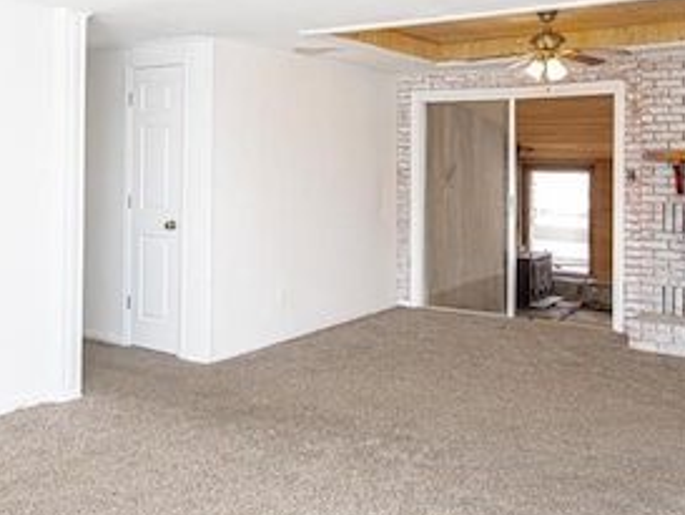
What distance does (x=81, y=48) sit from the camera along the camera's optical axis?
430 centimetres

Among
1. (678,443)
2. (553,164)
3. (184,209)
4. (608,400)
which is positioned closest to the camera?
(678,443)

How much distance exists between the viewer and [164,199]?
18.3ft

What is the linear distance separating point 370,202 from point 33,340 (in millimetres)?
3400

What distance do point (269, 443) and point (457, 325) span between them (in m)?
3.12

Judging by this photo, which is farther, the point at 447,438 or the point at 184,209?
the point at 184,209

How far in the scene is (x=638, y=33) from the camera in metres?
5.53

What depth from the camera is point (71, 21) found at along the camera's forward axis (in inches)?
167

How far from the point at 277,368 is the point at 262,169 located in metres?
1.45

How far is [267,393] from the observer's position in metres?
4.71

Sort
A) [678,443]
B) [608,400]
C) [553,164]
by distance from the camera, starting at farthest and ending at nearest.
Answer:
[553,164] > [608,400] > [678,443]

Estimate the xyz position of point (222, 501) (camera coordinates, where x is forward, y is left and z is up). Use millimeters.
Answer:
(3210, 473, -935)

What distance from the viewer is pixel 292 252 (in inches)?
242

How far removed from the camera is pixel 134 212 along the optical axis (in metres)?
5.77

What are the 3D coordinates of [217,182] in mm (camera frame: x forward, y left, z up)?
(5375, 866, 529)

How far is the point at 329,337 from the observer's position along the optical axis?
618 centimetres

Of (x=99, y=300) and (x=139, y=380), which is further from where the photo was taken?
(x=99, y=300)

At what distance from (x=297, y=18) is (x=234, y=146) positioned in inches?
48.7

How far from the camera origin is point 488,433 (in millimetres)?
4040

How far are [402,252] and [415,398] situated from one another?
2.97m

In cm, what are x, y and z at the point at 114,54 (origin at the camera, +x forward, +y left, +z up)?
(572, 171, 152)

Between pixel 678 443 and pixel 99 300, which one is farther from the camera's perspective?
pixel 99 300

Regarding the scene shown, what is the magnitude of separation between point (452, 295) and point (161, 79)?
11.8ft
